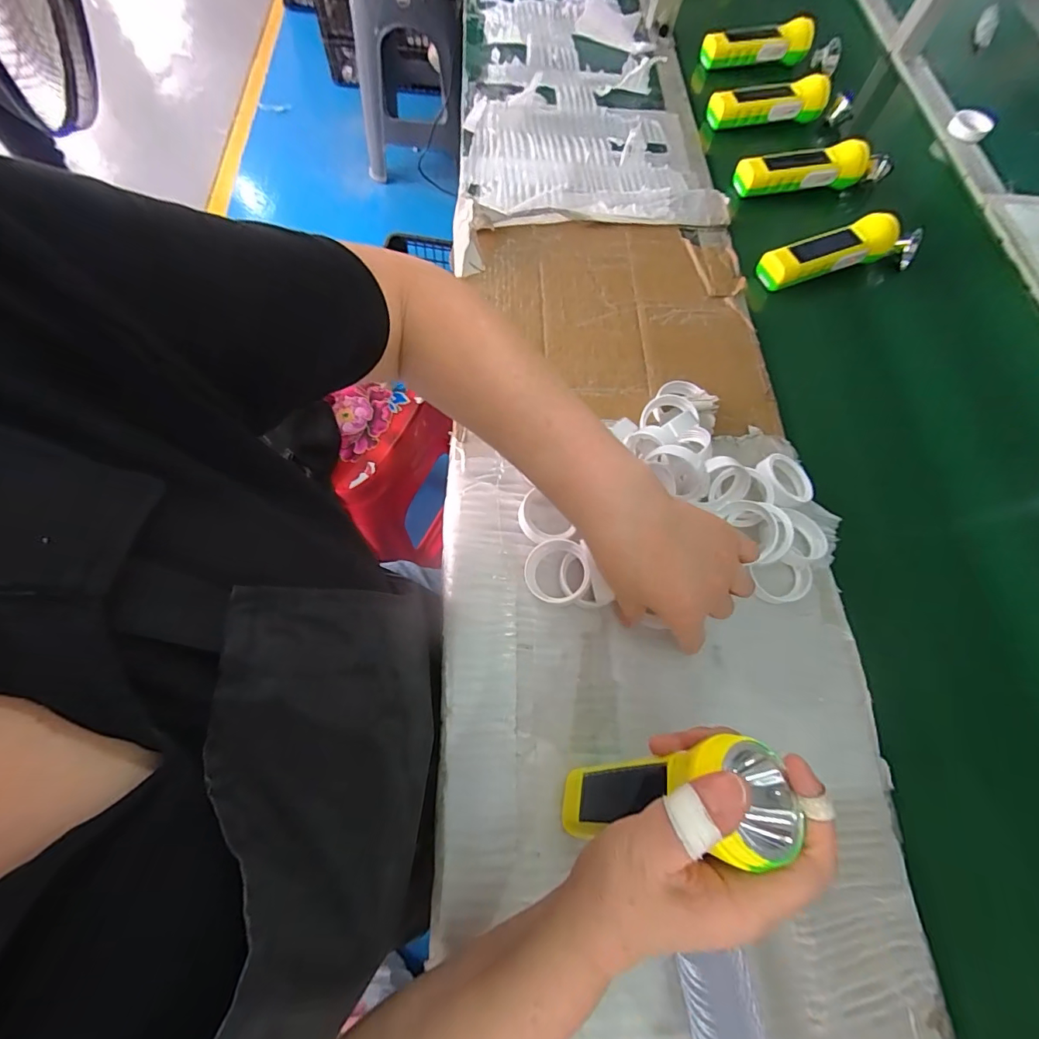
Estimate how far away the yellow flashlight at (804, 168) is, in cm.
56.9
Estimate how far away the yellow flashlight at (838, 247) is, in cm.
52.0
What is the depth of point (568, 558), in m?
0.370
